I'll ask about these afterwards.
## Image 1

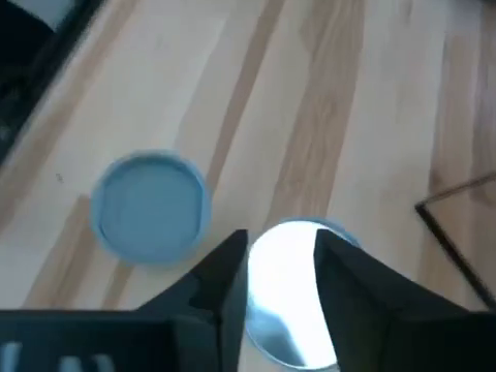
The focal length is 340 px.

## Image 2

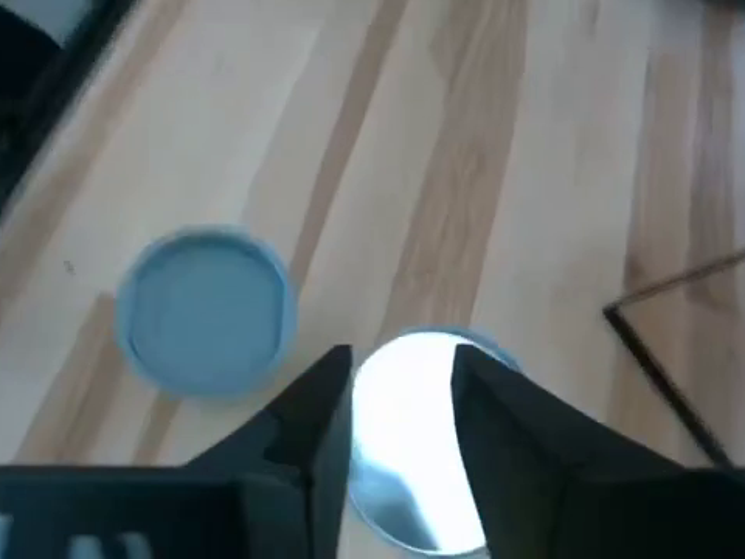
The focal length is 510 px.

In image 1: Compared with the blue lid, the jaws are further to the right in the image.
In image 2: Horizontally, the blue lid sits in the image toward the left.
